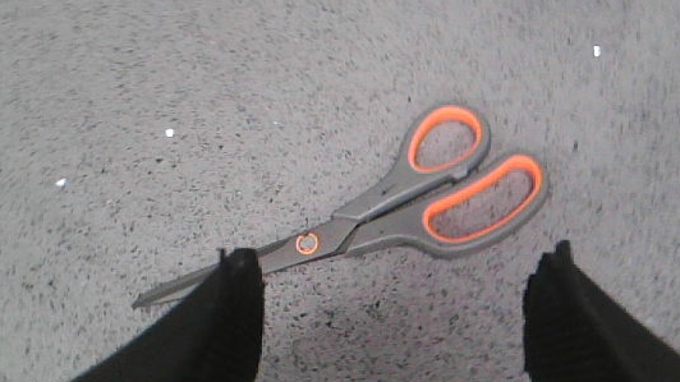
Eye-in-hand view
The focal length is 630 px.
Query: How far to go forward till I'm level with the scissors?
A) 7.9 cm
B) 16.6 cm
Result: B) 16.6 cm
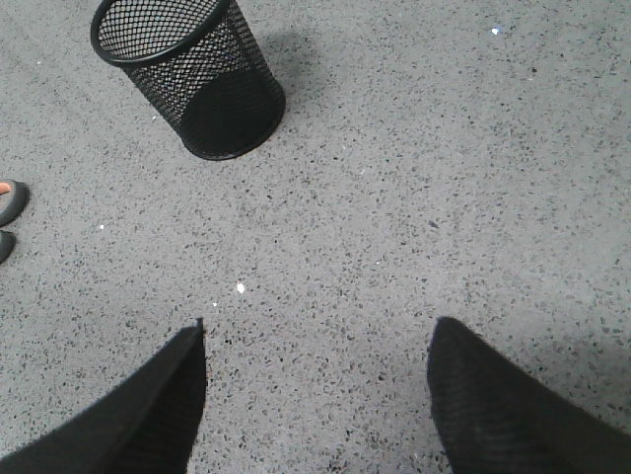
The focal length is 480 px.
Query: How far to go forward till I'm level with the scissors?
A) 43.3 cm
B) 26.5 cm
Result: B) 26.5 cm
